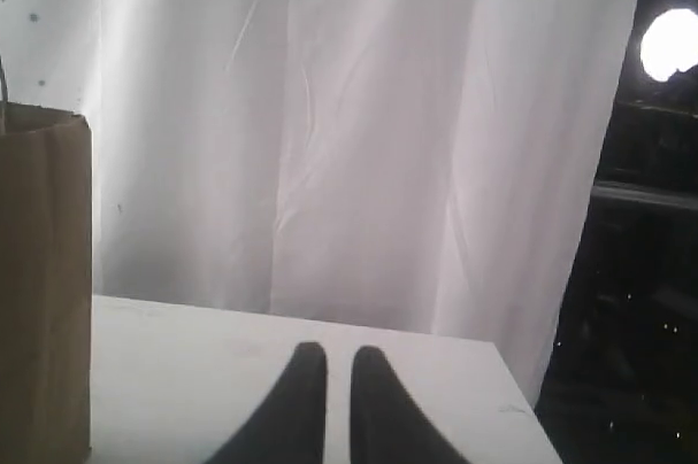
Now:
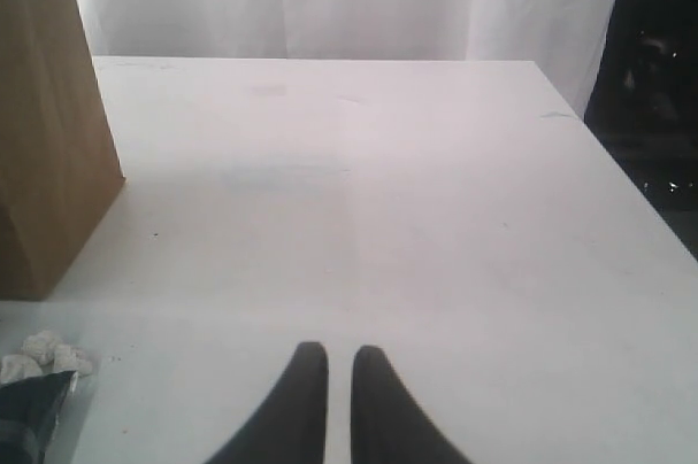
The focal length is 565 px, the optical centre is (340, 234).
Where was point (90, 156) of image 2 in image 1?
[64, 435]
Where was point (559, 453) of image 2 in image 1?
out of view
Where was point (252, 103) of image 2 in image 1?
[229, 364]
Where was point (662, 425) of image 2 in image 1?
out of view
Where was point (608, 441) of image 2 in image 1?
out of view
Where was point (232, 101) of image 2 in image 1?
[211, 359]
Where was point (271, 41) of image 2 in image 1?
[256, 295]
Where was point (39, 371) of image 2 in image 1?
out of view
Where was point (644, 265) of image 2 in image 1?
out of view
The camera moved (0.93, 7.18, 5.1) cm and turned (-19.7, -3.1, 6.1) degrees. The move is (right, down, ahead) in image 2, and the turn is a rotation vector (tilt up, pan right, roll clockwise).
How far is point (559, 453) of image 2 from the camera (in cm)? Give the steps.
Match in image 1: out of view, so can't triangulate
Estimated depth ≈ 27.6 cm
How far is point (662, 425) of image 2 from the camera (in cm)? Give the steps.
Match in image 1: out of view, so can't triangulate
Estimated depth ≈ 28.9 cm
